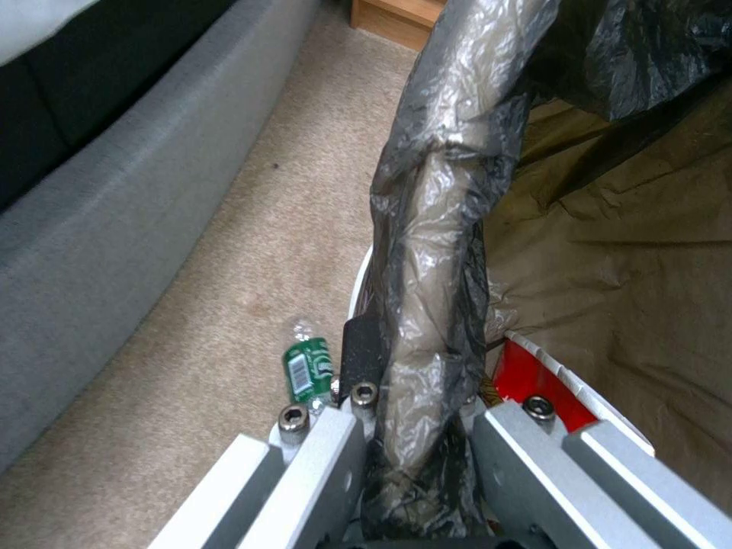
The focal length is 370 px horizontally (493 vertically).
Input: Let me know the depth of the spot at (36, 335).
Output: 337 millimetres
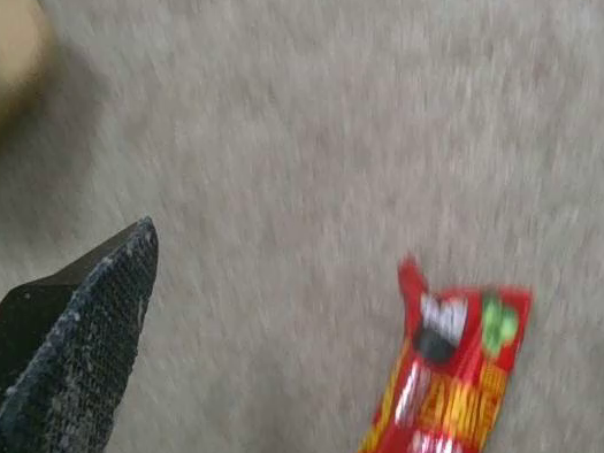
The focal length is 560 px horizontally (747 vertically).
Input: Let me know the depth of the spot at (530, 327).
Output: 183 millimetres
